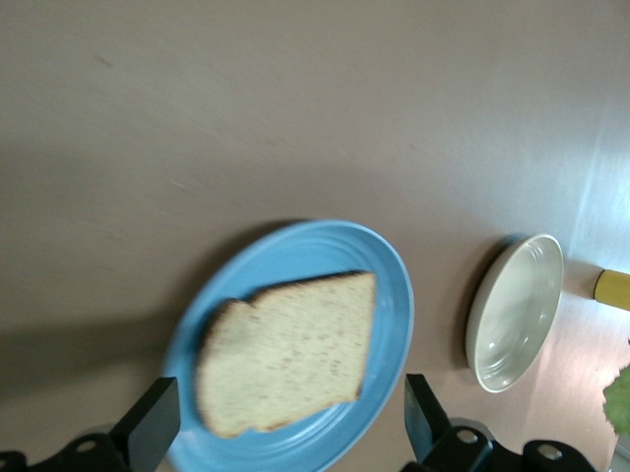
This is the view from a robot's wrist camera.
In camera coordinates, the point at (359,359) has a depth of 30.7 centimetres.
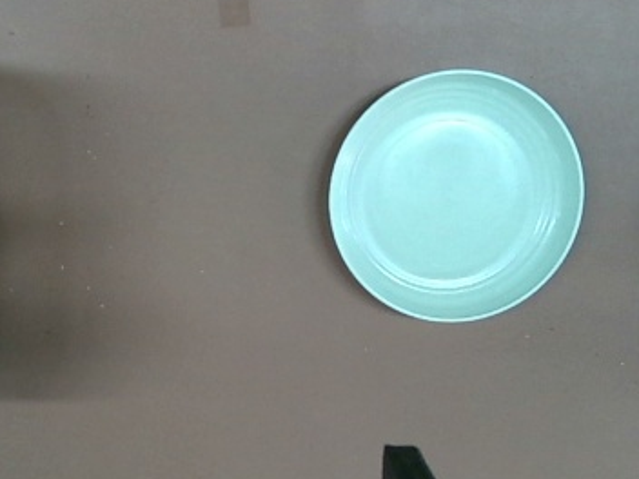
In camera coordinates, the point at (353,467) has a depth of 62.4 centimetres.
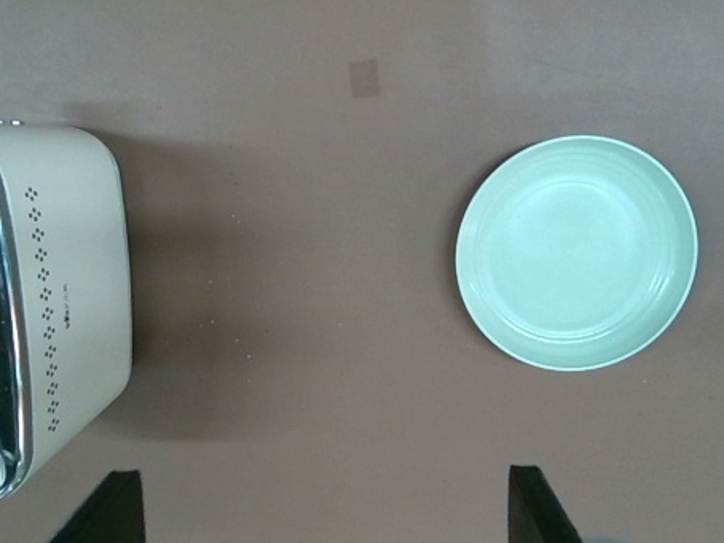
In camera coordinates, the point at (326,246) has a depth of 54.0 centimetres.
